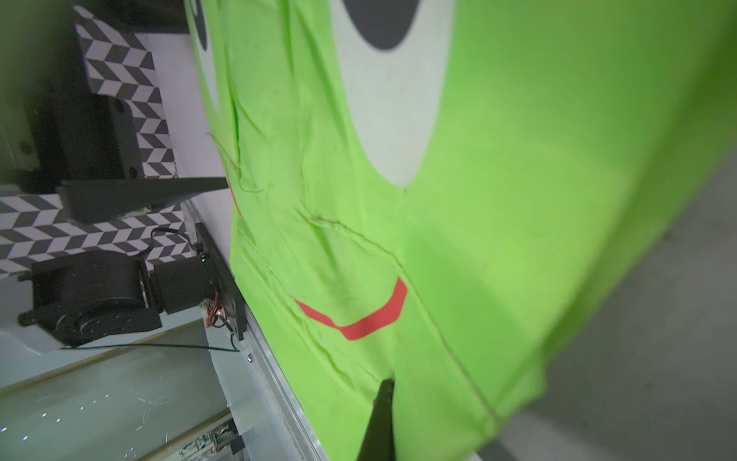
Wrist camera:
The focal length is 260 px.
Camera distance of point (86, 40)?
approximately 37.8 cm
I'd like the distance from the camera to point (312, 163).
approximately 9.9 cm
Looking at this photo, what's the depth of point (74, 317)?
approximately 26.4 cm
